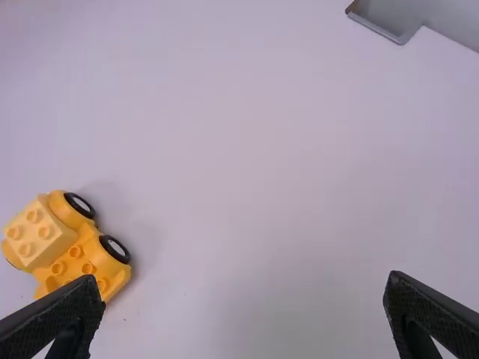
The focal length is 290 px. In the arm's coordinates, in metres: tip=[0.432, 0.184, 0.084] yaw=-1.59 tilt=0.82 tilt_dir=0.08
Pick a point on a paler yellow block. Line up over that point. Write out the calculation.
Paler yellow block: pixel (37, 234)
Where the gripper would land: (261, 291)
Gap right in the image ≈ -0.145 m
Gap up in the image ≈ 0.036 m
Image right, in the arm's axes = (cos(yaw), sin(yaw)) = (cos(-1.59), sin(-1.59)) = (-0.019, -1.000)
Image up, in the arm's axes = (-sin(yaw), cos(yaw)) = (1.000, -0.019)
Move = gap right × image right + gap up × image up = -0.145 × (-0.019, -1.000) + 0.036 × (1.000, -0.019) = (0.039, 0.144) m
New position = tip + move = (0.432, 0.184) + (0.039, 0.144) = (0.471, 0.328) m
Distance to move = √(0.039² + 0.144²) = 0.149 m
Lined up to begin with (within 0.02 m)? 0.149 ≥ 0.02, so no
